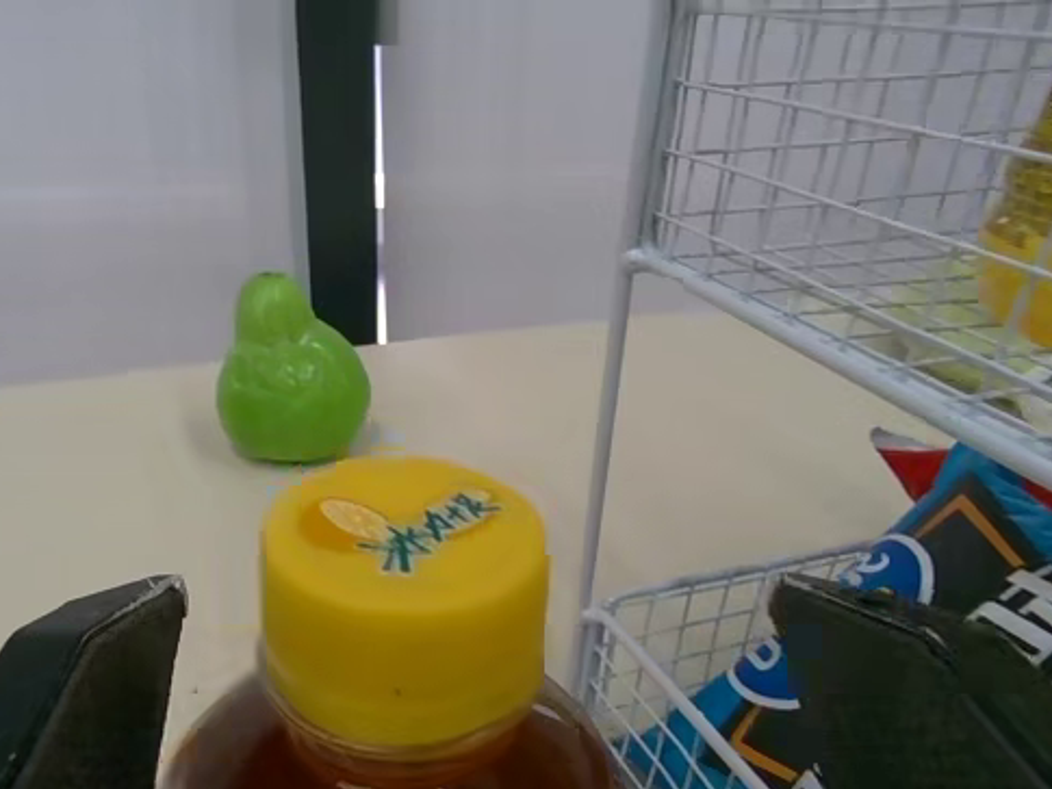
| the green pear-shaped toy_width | 71 millimeters |
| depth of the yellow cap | 69 millimeters |
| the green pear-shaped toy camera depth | 398 millimeters |
